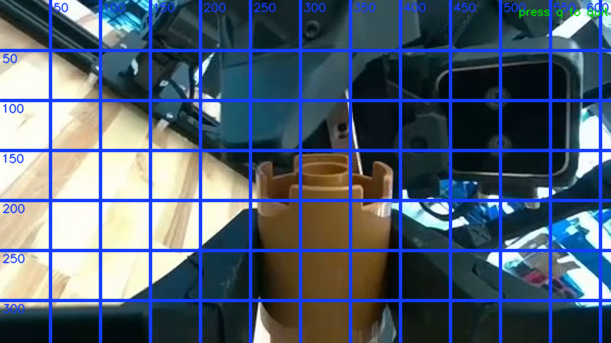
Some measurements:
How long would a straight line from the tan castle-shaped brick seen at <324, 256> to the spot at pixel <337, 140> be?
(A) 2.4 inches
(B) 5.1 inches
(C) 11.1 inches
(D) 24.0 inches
(A)
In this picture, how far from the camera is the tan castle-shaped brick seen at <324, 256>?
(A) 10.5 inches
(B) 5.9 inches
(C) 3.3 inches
(C)
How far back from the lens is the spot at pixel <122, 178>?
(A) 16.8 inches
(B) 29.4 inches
(A)
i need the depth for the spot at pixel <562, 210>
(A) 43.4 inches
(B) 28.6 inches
(B)
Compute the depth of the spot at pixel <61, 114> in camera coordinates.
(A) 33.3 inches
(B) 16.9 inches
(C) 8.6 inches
(B)
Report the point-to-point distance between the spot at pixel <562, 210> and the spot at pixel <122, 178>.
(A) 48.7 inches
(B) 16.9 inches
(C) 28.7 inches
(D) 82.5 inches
(C)
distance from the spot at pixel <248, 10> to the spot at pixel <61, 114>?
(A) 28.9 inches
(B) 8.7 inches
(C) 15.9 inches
(C)
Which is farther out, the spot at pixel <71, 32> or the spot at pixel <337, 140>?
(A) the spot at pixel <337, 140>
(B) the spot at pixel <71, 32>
(B)
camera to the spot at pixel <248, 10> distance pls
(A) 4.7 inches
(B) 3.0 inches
(A)
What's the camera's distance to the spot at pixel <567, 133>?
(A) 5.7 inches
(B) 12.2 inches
(A)
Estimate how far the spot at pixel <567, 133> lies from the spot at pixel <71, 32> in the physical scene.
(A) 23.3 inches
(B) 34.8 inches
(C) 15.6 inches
(A)
